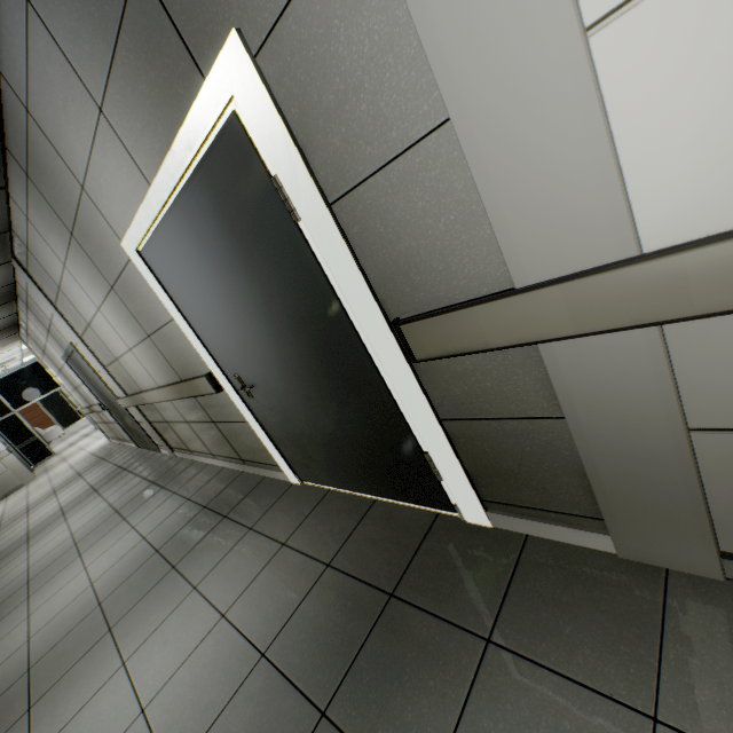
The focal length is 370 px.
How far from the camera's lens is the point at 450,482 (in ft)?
5.86

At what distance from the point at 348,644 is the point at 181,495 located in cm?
320

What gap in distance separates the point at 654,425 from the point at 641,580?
665 mm

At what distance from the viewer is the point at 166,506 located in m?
4.04

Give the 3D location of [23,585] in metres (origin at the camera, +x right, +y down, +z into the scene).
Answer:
(-3.81, 2.44, 4.07)

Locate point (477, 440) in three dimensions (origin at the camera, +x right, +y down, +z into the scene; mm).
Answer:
(467, 312, 1550)

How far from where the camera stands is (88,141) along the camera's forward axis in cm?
204

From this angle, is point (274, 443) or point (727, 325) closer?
point (727, 325)

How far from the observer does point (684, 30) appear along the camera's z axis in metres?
0.65

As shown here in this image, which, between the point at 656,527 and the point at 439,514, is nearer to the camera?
the point at 656,527

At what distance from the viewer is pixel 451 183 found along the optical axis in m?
1.03

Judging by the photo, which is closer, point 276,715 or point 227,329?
point 276,715

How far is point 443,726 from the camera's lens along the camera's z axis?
121 cm

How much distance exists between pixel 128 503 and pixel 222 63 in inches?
205

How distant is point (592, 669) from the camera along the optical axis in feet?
3.80

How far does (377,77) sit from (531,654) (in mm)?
1880

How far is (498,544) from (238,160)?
78.3 inches

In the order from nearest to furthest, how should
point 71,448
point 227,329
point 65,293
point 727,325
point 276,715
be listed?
point 727,325 < point 276,715 < point 227,329 < point 65,293 < point 71,448

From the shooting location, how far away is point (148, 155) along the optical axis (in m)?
1.79

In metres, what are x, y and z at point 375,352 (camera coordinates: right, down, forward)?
(0.04, -0.06, 1.58)

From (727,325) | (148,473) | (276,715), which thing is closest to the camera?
(727,325)

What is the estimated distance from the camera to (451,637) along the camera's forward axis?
1443 millimetres

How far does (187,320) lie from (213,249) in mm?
890
